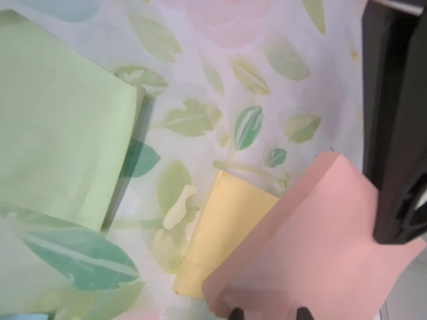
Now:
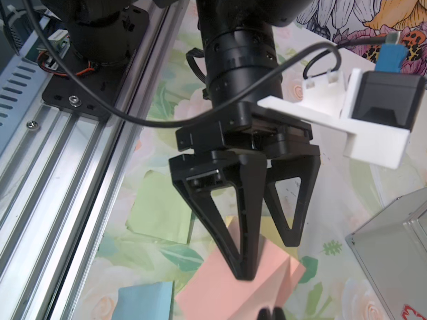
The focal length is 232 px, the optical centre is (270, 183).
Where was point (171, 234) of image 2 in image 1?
[61, 203]
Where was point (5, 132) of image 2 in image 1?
out of view
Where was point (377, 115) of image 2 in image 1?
moved
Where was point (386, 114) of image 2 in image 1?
moved
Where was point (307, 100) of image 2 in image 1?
moved
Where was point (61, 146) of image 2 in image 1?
out of view
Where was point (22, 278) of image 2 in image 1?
out of view
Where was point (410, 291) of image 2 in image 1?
out of view
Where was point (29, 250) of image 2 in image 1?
out of view
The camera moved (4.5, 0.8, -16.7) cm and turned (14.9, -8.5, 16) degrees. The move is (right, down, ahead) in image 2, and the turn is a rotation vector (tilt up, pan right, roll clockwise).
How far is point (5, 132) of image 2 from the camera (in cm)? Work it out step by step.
In image 1: out of view, so can't triangulate
Depth ≈ 26.0 cm
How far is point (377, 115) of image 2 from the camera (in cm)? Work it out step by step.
In image 1: it moved, so can't triangulate
Depth ≈ 12.6 cm
